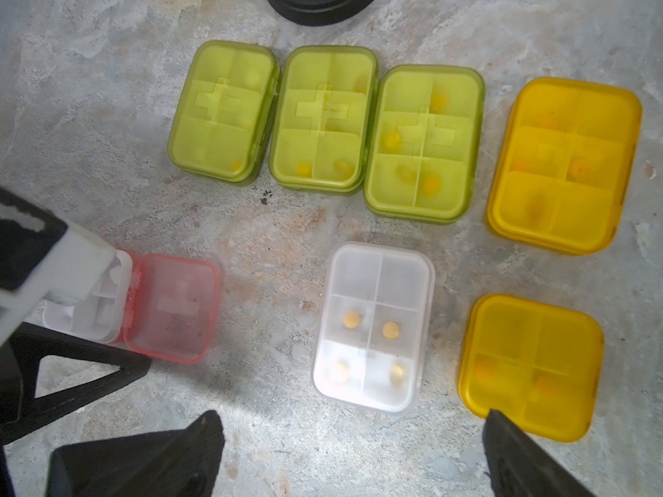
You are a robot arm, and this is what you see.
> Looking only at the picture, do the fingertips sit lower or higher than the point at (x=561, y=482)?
In the picture, the fingertips appear higher than the point at (x=561, y=482).
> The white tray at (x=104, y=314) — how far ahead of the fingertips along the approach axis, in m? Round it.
That'd be 0.12 m.
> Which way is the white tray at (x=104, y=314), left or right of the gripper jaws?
Left!
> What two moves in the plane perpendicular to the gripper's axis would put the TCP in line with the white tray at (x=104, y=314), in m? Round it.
You'd move 0.20 m left and 0.05 m down.
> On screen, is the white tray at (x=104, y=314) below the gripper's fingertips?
No.
